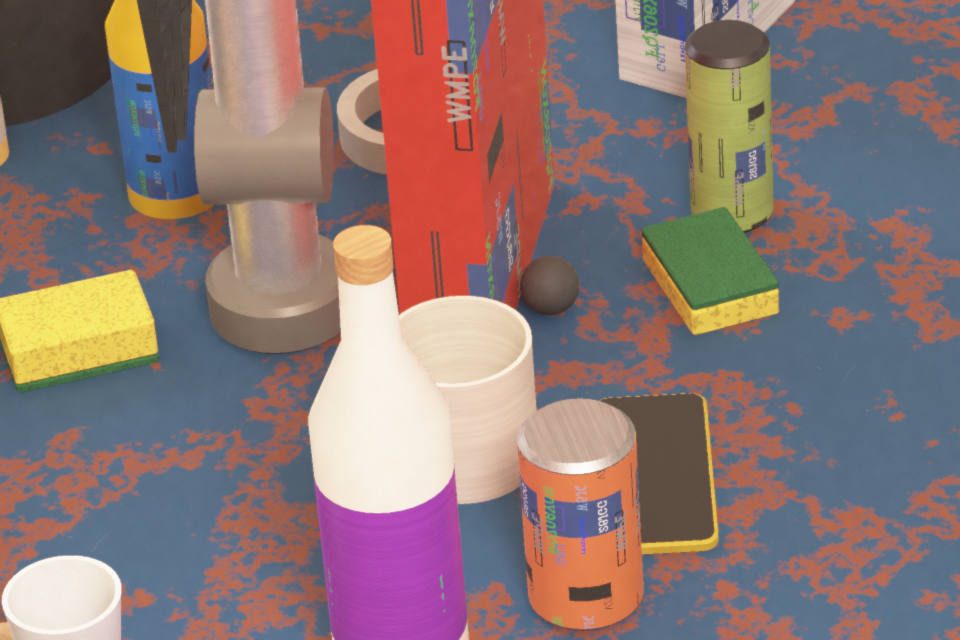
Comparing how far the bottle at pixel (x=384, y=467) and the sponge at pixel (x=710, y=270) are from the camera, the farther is the sponge.
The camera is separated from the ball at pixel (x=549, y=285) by 8 feet.
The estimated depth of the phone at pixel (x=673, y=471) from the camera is 8 feet.
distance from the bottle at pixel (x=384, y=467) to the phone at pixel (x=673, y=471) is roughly 1 foot
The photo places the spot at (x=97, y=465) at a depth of 8 feet.
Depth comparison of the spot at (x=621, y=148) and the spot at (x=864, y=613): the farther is the spot at (x=621, y=148).
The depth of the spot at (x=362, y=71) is 9 feet.
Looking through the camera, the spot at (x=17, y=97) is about 9 feet away.
